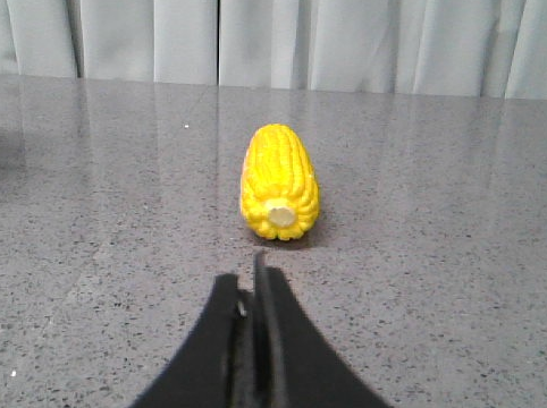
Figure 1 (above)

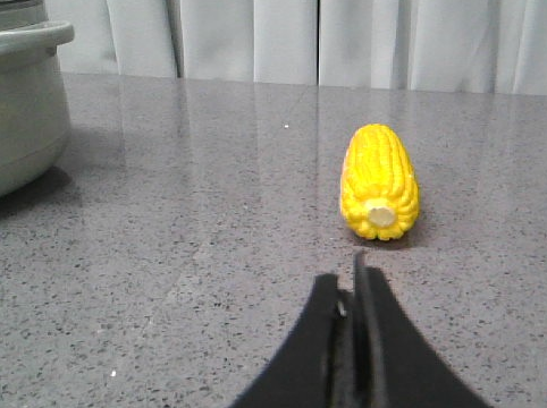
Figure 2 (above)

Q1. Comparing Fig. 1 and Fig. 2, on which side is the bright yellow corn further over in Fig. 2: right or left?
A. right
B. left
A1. A.

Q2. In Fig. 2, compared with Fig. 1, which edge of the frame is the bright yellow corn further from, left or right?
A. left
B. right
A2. A.

